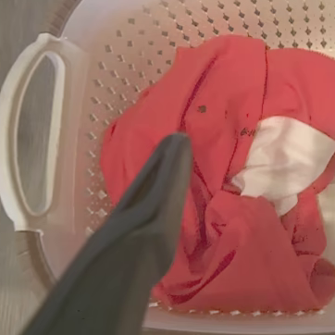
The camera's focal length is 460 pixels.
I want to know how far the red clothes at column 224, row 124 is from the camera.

It's about 29.4cm away.

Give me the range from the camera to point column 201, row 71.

Estimated at 31.0cm.

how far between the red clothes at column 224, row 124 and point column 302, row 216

It's about 8.7cm.

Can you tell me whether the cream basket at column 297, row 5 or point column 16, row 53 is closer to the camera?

The cream basket at column 297, row 5 is in front.

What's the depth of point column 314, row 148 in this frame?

It's 27.7cm away.

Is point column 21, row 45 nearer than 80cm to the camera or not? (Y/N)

Y

